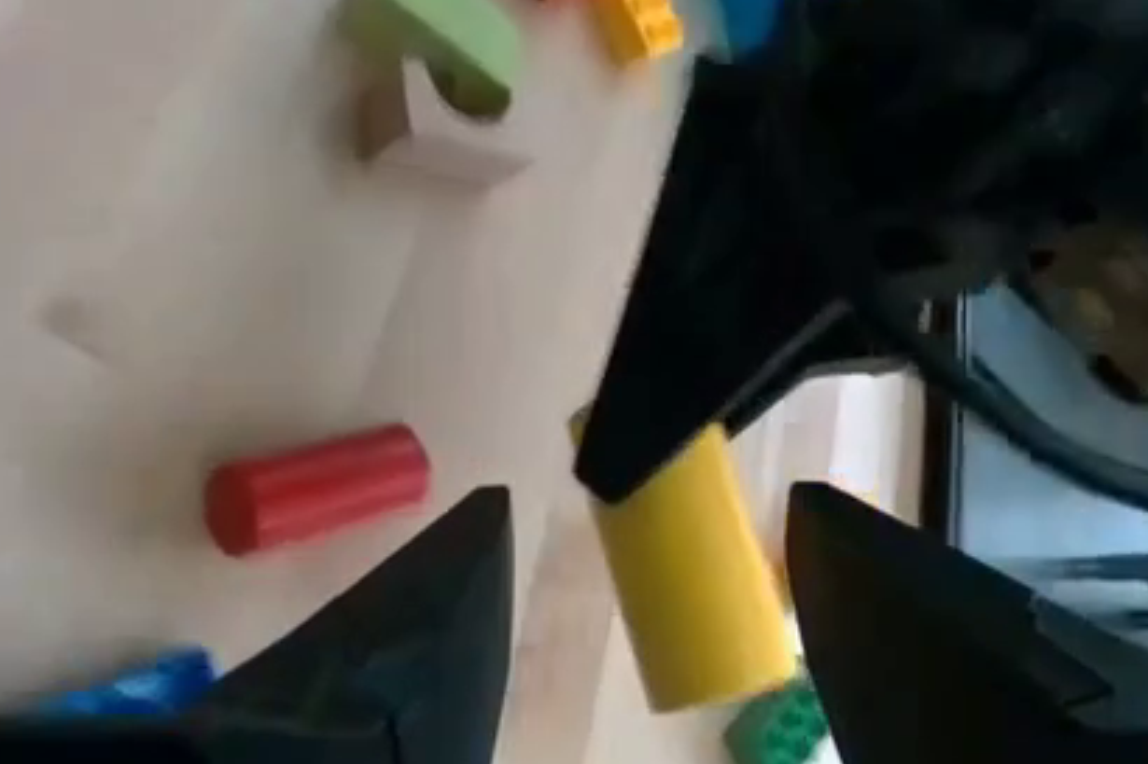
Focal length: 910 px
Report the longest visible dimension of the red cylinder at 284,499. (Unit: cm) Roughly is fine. about 7 cm
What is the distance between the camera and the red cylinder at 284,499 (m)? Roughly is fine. about 0.25 m
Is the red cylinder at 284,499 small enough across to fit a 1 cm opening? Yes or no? no
